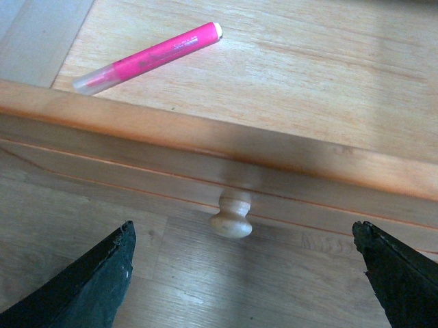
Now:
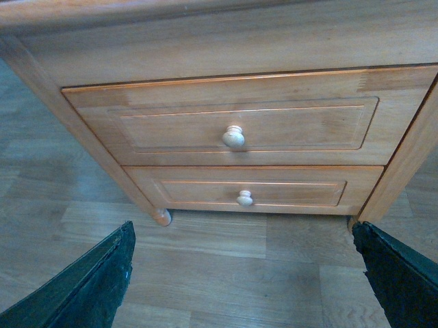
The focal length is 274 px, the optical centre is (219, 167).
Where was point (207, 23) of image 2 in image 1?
out of view
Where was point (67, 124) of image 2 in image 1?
out of view
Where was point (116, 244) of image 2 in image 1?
on the gripper
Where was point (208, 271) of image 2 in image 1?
hidden
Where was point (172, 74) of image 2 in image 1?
out of view
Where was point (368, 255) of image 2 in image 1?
on the gripper
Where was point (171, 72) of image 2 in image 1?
out of view
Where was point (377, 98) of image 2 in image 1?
out of view
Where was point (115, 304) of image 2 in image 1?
on the gripper
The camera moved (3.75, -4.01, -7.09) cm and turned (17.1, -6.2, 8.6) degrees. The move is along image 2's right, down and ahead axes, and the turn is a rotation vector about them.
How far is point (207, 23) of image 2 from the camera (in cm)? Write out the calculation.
Match in image 1: out of view, so can't triangulate
Estimated depth ≈ 21.8 cm
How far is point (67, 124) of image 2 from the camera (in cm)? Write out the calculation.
Match in image 1: out of view, so can't triangulate
Estimated depth ≈ 35.1 cm
